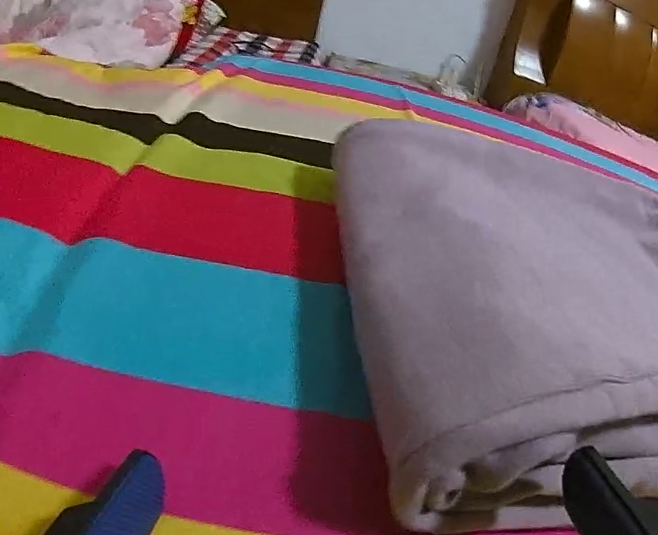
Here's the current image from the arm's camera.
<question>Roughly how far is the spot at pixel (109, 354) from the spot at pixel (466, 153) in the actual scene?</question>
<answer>About 17.8 cm.</answer>
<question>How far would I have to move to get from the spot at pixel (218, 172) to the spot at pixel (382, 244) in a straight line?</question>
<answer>About 12.4 cm.</answer>
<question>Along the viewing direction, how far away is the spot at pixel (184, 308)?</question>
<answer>About 16.6 cm.</answer>
